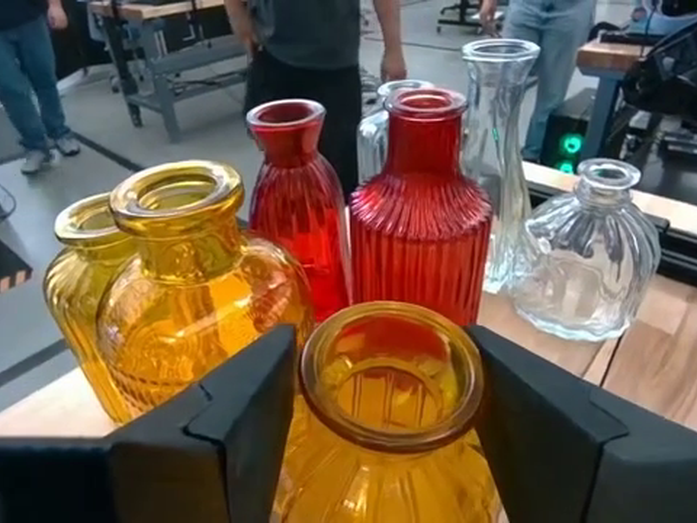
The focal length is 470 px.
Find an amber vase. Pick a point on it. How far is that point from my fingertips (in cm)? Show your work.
Where the fingertips would meet: pixel (386, 348), depth ≈ 11.0 cm
Amber vase: pixel (209, 285), depth ≈ 13.5 cm
Ahead = object depth − fingertip depth = 13.5 − 11.0 = 2.5 cm
Right of the fingertips ≈ -4.8 cm
Down from the fingertips ≈ -1.3 cm
Distance = √(ahead² + right² + down²) = √(2.5² + (-4.8)² + (-1.3)²) = 5.6 cm
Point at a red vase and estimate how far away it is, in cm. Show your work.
Location: (418, 208)
Edges: (355, 192), (491, 213)
Size in the image = √((491 − 355)² + (213 − 192)²) = 138 px
Physical size ≈ 5.5 cm
Distance = focal length × physical size ÷ size in the image = 470 × 5.5 ÷ 138 = 18.7 cm
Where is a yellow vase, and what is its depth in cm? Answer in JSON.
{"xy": [96, 253], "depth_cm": 16.7}
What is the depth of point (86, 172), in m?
2.903
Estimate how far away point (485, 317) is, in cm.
25.8
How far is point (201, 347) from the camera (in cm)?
13.4
